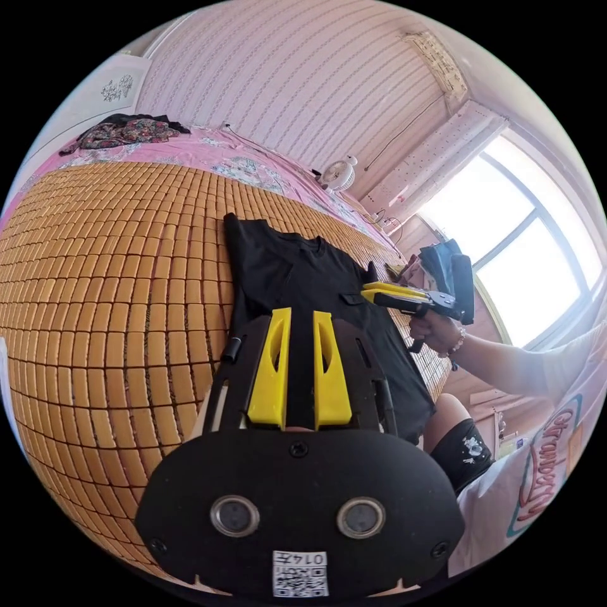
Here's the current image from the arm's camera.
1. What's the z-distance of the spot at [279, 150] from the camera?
I'd estimate 116.5 centimeters.
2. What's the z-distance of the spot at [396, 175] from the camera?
I'd estimate 153.2 centimeters.
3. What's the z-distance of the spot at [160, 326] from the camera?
I'd estimate 15.7 centimeters.
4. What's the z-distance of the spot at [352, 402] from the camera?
I'd estimate 6.5 centimeters.
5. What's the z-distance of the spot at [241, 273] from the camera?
I'd estimate 26.3 centimeters.
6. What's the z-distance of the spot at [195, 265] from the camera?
I'd estimate 22.4 centimeters.
